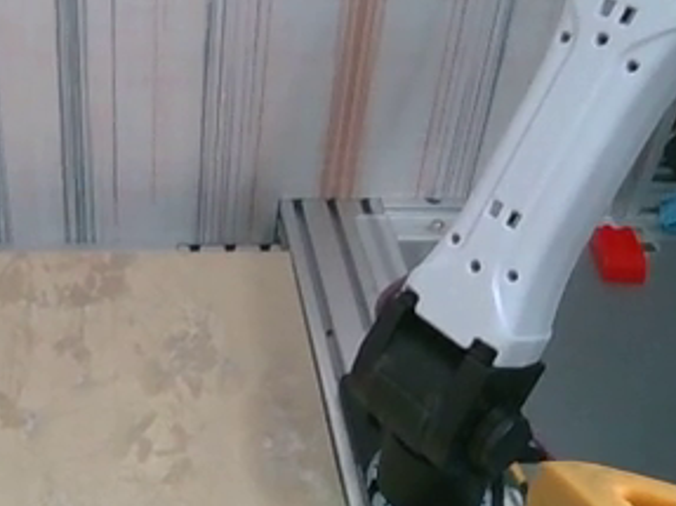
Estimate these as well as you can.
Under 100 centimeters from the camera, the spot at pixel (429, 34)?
yes
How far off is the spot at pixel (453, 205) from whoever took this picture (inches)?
32.9 inches
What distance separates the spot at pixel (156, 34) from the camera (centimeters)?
69.2 centimeters
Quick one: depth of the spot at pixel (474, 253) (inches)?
18.4 inches
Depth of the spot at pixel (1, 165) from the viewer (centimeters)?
73.6 centimeters
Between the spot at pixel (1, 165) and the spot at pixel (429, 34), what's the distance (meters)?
0.368 meters
